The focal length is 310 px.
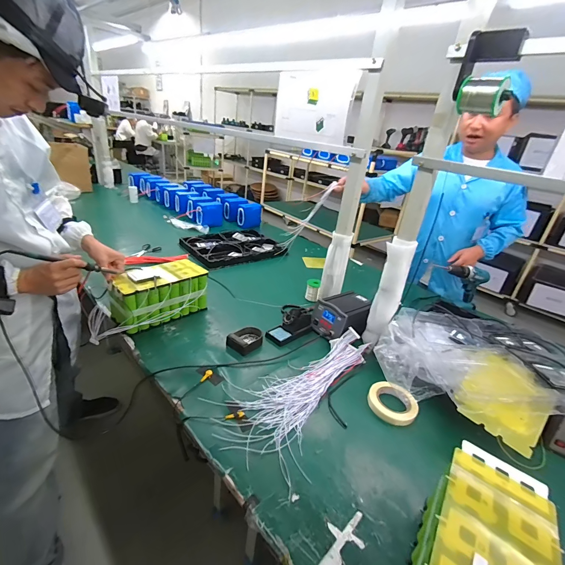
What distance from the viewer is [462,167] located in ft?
2.178

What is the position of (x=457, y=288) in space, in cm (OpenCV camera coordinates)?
(74.8, 2.6, 130.4)

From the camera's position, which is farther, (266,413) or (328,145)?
(328,145)

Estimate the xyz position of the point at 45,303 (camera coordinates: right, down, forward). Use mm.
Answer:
(-577, 52, 745)

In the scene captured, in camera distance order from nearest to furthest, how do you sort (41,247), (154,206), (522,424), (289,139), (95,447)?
1. (522,424)
2. (41,247)
3. (289,139)
4. (95,447)
5. (154,206)

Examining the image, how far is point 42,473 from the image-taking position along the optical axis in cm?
83.0

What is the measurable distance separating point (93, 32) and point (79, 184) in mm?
946

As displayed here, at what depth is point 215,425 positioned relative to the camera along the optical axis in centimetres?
63.4

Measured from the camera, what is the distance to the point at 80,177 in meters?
1.999

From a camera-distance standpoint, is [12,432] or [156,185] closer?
[12,432]

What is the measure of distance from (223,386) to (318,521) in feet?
1.103

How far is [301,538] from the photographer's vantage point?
0.481 metres

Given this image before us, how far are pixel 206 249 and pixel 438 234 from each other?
102.6cm

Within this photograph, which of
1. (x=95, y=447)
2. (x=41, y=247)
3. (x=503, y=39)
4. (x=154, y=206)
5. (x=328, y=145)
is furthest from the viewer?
(x=154, y=206)

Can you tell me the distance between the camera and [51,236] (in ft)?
2.487

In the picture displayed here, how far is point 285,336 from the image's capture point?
0.922 metres

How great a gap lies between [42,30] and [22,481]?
100.3 centimetres

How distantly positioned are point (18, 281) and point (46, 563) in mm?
791

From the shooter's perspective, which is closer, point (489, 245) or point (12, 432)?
point (12, 432)

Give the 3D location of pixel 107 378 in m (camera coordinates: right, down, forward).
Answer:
(-0.926, 0.507, 1.618)

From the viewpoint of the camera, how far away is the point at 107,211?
2096mm

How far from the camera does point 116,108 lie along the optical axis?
1800mm

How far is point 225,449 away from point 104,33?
2564mm
